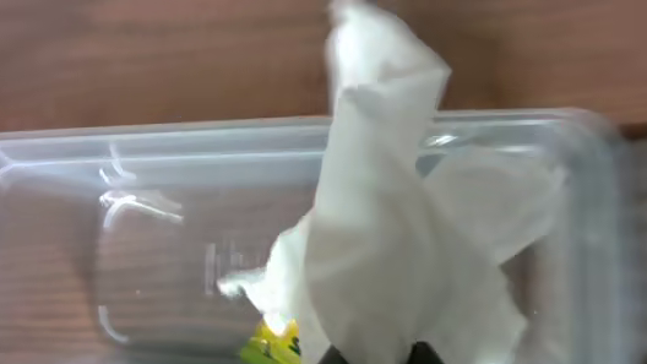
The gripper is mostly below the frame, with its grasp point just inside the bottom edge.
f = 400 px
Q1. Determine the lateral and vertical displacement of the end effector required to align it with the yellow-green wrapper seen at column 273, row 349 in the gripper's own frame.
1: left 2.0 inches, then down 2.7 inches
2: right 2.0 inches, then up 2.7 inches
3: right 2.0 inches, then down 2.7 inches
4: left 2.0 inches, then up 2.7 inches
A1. 1

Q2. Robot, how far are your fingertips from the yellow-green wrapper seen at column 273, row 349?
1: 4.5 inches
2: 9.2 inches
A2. 1

